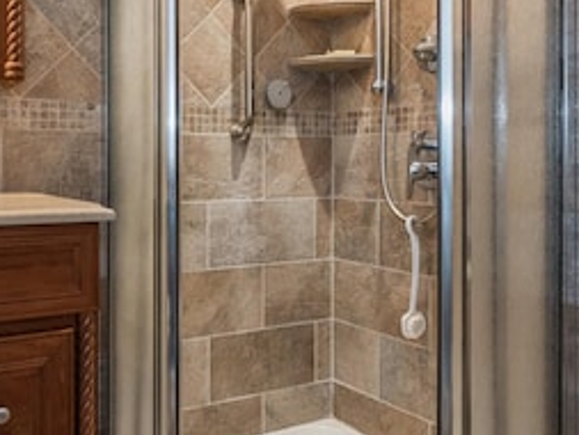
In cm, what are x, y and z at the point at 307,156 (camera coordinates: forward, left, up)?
(240, -5, 21)

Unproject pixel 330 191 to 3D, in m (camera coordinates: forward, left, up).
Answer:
(2.45, -0.13, 0.09)

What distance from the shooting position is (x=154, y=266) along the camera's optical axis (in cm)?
187

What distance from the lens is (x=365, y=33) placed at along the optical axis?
2269 mm

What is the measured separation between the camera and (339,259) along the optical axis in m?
2.45

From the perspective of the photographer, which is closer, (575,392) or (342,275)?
(575,392)

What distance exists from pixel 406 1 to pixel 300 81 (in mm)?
426

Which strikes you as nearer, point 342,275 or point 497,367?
point 497,367

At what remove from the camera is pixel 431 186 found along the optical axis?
208 centimetres

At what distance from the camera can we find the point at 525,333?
1.81m

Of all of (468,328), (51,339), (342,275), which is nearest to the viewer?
(51,339)

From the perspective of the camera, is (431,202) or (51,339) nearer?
(51,339)

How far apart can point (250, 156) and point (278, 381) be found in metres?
0.75

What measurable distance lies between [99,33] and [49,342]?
1.03m

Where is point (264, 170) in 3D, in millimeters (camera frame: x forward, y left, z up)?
(2316, 90, 155)

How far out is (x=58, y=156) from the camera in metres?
1.97

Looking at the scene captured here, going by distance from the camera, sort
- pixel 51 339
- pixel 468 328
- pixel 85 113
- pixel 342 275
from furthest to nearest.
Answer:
pixel 342 275 → pixel 85 113 → pixel 468 328 → pixel 51 339

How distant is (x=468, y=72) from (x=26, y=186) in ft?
3.88

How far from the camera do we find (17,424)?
4.41 ft

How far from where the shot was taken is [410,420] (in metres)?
2.31

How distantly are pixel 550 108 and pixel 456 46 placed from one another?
36cm

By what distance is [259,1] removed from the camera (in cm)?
223

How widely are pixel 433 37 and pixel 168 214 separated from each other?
792 mm
